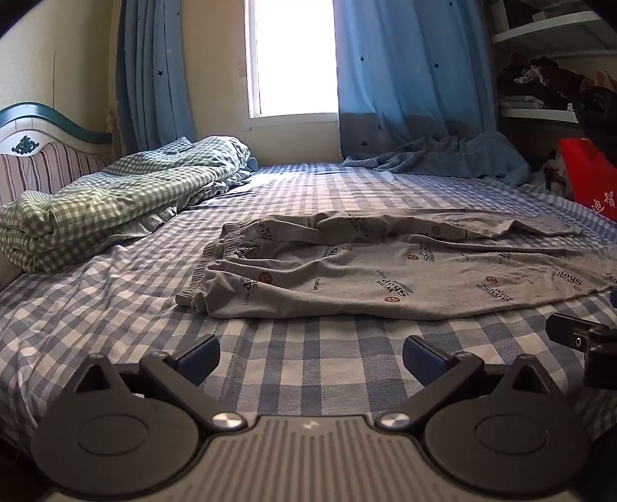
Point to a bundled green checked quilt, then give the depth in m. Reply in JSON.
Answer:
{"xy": [96, 205], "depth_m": 0.475}

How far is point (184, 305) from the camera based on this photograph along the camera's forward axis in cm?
30.6

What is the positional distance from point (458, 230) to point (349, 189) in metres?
0.459

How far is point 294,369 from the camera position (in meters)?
0.220

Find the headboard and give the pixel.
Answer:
(42, 155)

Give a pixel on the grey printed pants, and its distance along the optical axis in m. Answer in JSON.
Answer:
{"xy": [386, 270], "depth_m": 0.357}

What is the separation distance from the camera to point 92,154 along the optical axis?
3.675 ft

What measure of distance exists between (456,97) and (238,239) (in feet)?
5.253

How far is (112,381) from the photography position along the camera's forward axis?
2.52 inches

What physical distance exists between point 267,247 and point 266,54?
1474mm

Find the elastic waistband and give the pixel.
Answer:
[216,255]

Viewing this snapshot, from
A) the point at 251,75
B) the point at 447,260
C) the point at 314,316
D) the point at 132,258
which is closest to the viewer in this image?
the point at 314,316

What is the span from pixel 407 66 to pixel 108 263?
1.658 m

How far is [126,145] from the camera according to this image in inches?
49.55

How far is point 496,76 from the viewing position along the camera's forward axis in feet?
3.681

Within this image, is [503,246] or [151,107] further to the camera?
[151,107]

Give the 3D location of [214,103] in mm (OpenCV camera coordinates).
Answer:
(-545, -912, 1338)

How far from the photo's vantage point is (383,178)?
1032 mm

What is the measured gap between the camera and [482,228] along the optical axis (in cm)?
47.1

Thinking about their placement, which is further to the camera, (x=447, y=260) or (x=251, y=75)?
(x=251, y=75)

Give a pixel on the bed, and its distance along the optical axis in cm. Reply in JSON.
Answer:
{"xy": [116, 294], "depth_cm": 32.0}

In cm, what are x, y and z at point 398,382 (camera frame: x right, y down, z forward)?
(6.6, 8.7, 19.8)
